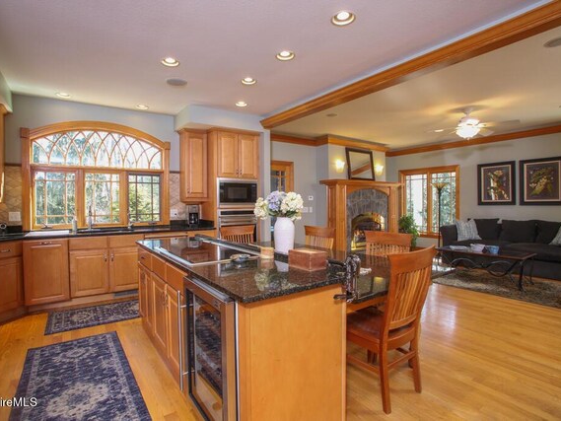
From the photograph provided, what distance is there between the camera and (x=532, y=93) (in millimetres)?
4145

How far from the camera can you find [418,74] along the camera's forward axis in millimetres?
2940

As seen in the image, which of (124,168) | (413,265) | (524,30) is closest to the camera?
(413,265)

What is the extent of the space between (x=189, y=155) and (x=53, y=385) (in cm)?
333

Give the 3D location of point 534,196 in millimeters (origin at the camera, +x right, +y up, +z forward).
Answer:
(4886, 266, 6110)

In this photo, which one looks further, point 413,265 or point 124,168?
point 124,168

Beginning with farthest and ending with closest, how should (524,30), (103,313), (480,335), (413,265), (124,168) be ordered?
1. (124,168)
2. (103,313)
3. (480,335)
4. (524,30)
5. (413,265)

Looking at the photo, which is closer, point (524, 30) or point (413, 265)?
point (413, 265)

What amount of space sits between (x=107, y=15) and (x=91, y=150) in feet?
8.57

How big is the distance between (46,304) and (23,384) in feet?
5.83

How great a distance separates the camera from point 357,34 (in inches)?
99.3

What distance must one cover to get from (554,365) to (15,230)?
5712mm

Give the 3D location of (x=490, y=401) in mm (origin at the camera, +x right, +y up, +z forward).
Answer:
(1355, -1236, 2047)

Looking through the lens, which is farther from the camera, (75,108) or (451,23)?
(75,108)

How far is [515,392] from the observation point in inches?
84.3

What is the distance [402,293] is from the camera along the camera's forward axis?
1.83 metres

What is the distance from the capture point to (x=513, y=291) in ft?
14.5

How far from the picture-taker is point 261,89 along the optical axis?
375 cm

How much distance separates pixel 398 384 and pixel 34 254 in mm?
3958

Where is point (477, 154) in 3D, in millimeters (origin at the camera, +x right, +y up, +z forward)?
(4299, 1228, 6910)

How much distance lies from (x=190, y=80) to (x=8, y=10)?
159 cm

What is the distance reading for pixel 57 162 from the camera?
415 centimetres

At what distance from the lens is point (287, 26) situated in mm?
2410
